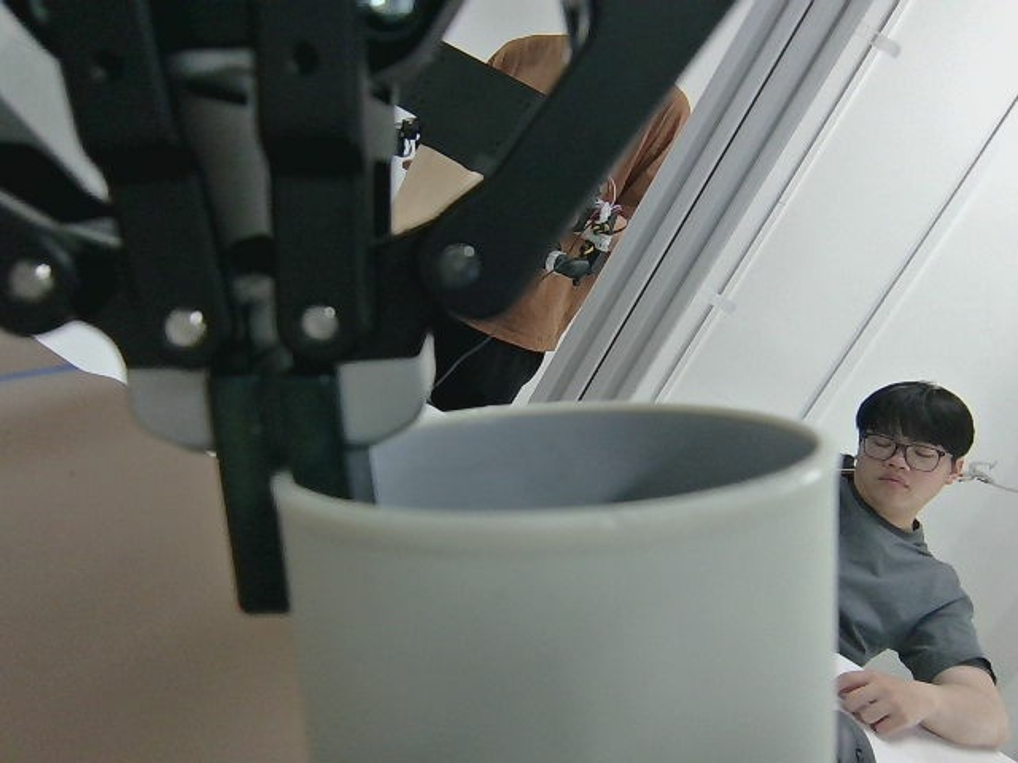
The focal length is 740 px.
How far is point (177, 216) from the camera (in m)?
0.089
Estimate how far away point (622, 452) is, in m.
0.157
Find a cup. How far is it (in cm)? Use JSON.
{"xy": [570, 580], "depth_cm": 8.2}
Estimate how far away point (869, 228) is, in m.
2.198
